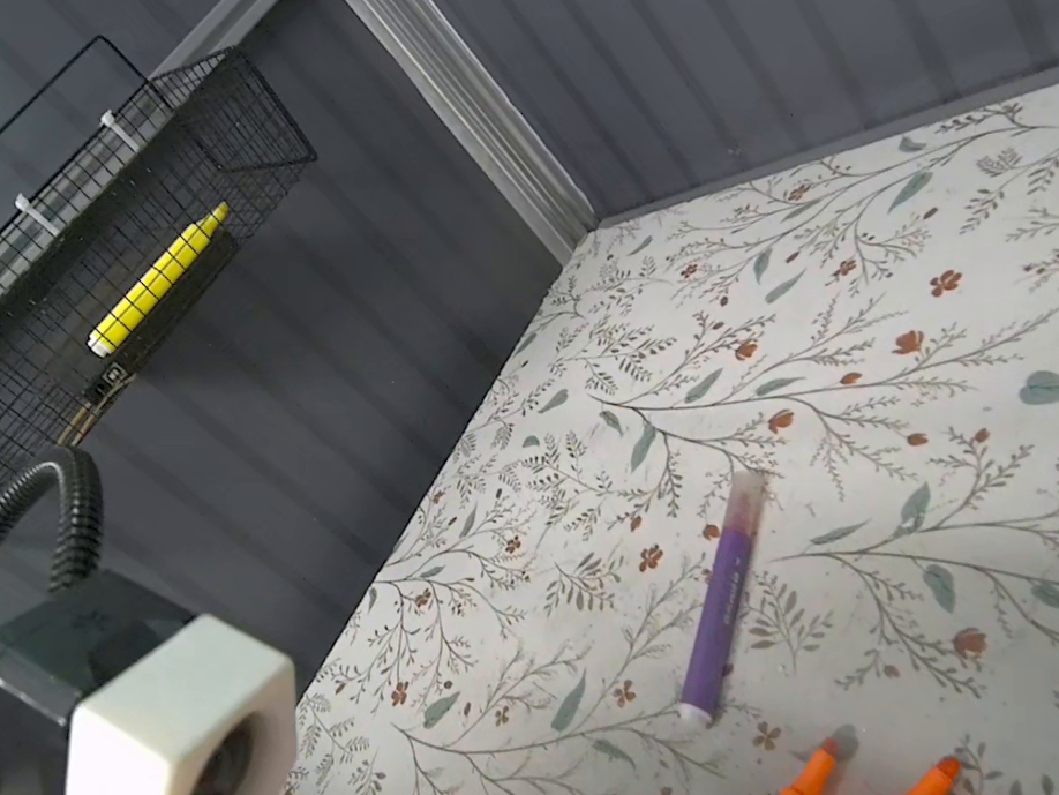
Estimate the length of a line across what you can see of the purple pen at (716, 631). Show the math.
Actual size ≈ 13.4 cm
Edge pixels: (694, 721), (756, 471)
Size in pixels = sqrt((756 - 694)^2 + (721 - 471)^2) = 258 px
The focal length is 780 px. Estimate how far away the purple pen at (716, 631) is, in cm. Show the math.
Depth = focal length * actual size / size in pixels = 780 * 13.4 / 258 = 40.5 cm
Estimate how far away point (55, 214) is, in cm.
58.6
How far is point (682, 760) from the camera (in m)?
0.36
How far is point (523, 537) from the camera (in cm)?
55.9
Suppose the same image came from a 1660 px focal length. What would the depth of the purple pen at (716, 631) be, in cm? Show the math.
Depth = focal length * actual size / size in pixels = 1660 * 13.4 / 258 = 86.2 cm
